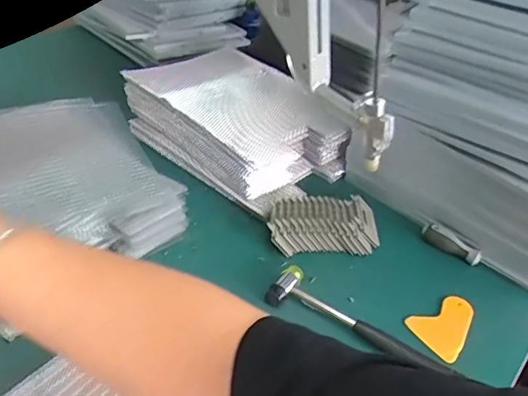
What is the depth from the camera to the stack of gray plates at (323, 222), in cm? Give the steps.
Opposite edges: (266, 225), (376, 223)
Actual size parallel to the image plane ≈ 16.1 cm
Apparent size = √((376 - 266)² + (225 - 223)²) = 110 px
Focal length ≈ 500 px
Depth = focal length · actual size / apparent size = 500 · 16.1 / 110 = 73.2 cm
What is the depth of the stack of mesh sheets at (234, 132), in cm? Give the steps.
Opposite edges: (157, 67), (332, 181)
Actual size parallel to the image plane ≈ 35.2 cm
Apparent size = √((332 - 157)² + (181 - 67)²) = 209 px
Depth = focal length · actual size / apparent size = 500 · 35.2 / 209 = 84.2 cm
